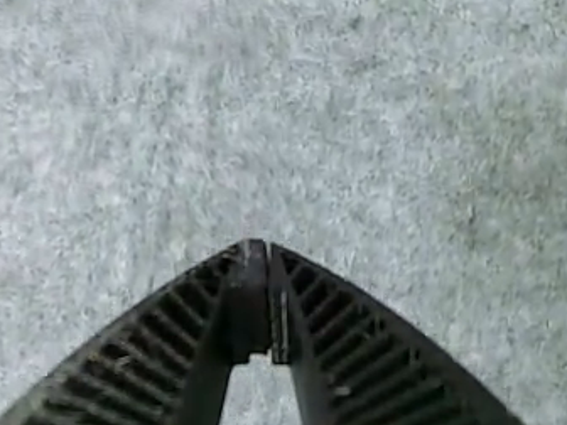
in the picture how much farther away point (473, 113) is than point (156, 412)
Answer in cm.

I'd say 13.0 cm.

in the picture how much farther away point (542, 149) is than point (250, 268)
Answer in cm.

I'd say 9.2 cm.

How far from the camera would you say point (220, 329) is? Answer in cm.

That's 11.8 cm.

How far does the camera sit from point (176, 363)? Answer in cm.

It's 10.4 cm away.

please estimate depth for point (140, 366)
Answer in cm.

Point (140, 366) sits about 10.2 cm away.

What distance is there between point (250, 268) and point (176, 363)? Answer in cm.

I get 2.8 cm.

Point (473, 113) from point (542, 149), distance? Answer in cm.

Looks like 2.2 cm.

